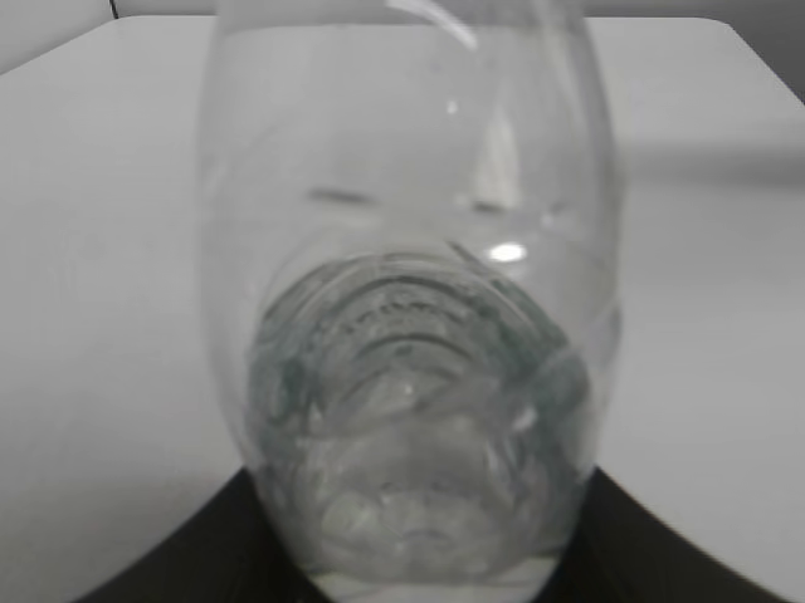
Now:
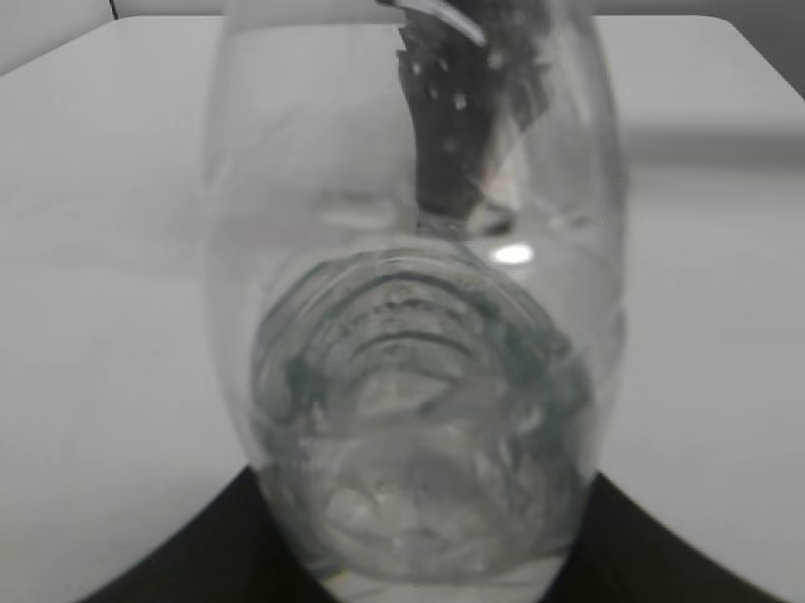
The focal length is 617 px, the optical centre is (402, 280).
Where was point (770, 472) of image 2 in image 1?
[763, 472]
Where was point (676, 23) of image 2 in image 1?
[674, 26]
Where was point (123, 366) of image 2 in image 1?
[121, 364]
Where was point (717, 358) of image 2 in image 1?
[712, 359]
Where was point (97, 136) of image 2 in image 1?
[96, 135]
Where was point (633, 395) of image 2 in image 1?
[628, 394]
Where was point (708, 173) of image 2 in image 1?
[705, 176]
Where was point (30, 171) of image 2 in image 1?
[29, 169]
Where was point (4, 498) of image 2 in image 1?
[2, 494]
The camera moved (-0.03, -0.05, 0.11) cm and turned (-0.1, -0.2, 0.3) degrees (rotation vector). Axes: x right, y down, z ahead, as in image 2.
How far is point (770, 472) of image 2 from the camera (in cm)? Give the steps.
In image 1: (763, 472)
Lens distortion: small
Corrected for the turn = (763, 472) rotated by (0.1, 0.2, -0.3) degrees = (767, 469)
Disparity in x = 767 - 770 = -3 px, too small to triangulate
Estimated depth ~ 16.9 cm
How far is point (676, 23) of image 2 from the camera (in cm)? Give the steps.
In image 1: (674, 26)
Lens distortion: small
Corrected for the turn = (674, 26) rotated by (0.1, 0.2, -0.3) degrees = (675, 23)
Disparity in x = 675 - 676 = -1 px, too small to triangulate
Estimated depth ~ 50.3 cm
